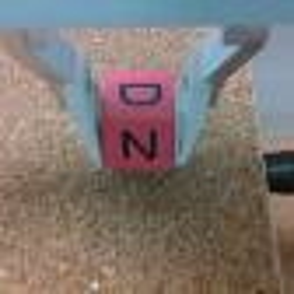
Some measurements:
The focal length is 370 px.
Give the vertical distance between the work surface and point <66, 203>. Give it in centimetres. About 0.0 cm.
